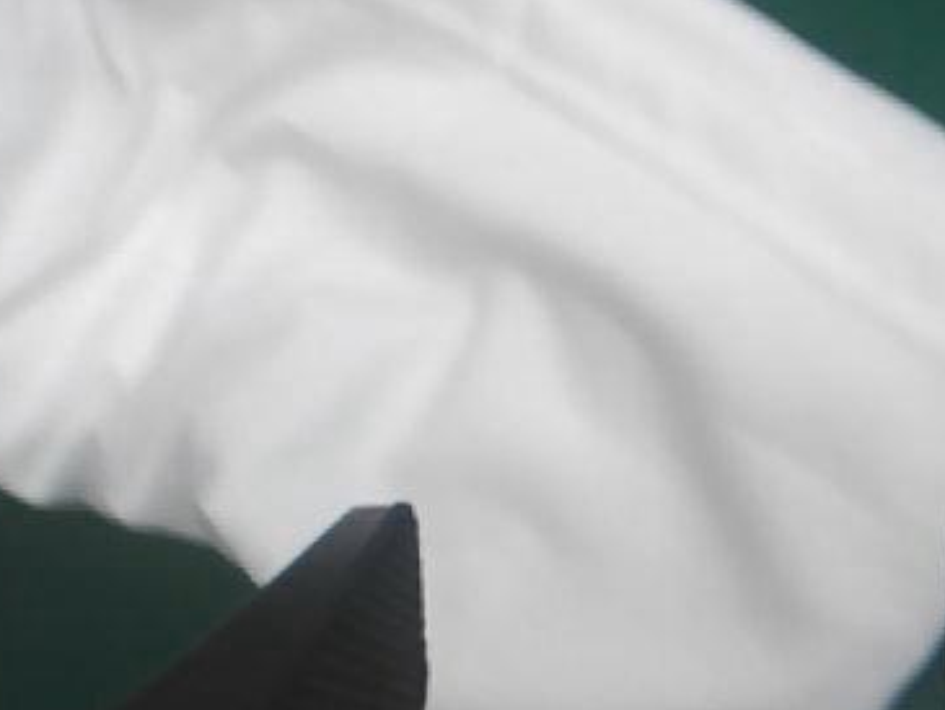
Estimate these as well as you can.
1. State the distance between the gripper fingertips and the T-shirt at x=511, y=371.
Roughly 15.5 cm.
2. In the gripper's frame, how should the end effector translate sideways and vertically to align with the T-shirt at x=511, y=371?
Left: 3.4 cm and down: 4.6 cm.
